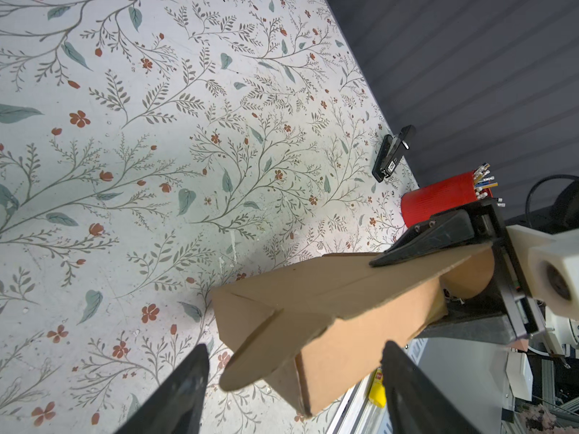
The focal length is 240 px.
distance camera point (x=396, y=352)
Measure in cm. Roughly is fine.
8

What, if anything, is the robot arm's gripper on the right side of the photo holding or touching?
It is gripping a flap of a brown cardboard box.

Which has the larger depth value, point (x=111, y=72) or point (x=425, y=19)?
point (x=425, y=19)

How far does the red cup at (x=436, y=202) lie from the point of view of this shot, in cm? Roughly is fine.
52

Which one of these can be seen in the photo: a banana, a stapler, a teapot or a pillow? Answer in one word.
Stapler

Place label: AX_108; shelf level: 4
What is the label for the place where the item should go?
The place label is AX_108.

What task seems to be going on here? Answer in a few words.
Folding or handling a cardboard box

